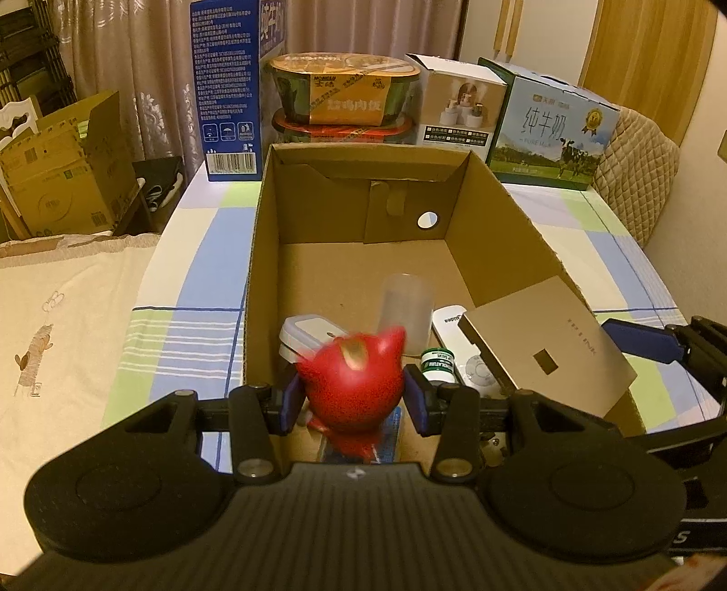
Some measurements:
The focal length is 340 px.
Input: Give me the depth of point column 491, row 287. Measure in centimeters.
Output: Approx. 31.9 cm.
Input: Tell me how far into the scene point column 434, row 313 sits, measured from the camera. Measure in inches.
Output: Approx. 12.9 in.
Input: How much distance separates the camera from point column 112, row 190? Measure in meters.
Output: Approx. 0.840 m.
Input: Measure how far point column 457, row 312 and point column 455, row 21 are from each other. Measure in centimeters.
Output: Approx. 134.9 cm.
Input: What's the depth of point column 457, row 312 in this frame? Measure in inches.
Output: Approx. 12.9 in.
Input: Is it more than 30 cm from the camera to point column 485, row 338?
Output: No.
